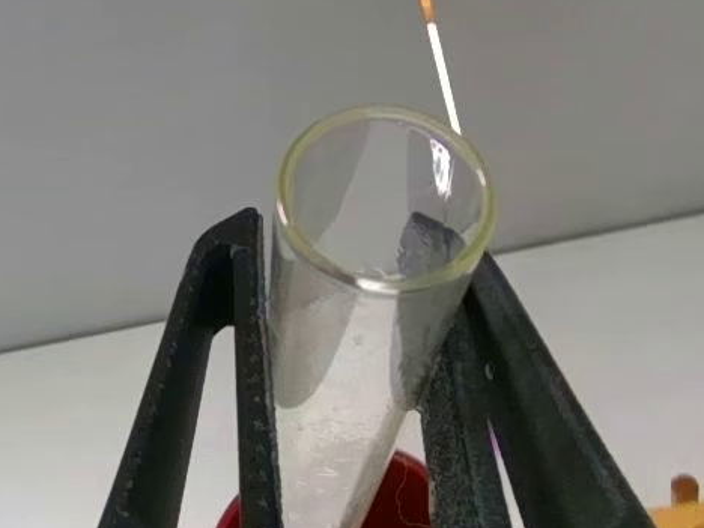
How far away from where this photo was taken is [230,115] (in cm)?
40.9

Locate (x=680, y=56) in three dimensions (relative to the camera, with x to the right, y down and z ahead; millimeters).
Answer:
(128, -82, 399)

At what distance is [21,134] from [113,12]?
7.7cm

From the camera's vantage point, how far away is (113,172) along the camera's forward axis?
0.43 metres

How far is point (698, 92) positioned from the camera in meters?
0.41

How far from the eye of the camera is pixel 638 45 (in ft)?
1.29

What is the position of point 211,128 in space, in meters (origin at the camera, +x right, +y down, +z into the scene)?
(-0.061, -0.058, 0.414)

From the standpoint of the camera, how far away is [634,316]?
43.7 cm

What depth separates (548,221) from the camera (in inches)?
18.29

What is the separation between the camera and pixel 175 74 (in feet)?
1.28

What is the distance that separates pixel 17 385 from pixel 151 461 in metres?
0.45

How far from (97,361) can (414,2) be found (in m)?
0.25

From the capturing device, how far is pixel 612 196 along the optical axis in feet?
1.49

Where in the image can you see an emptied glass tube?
(358, 343)

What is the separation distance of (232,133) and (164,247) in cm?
7.9
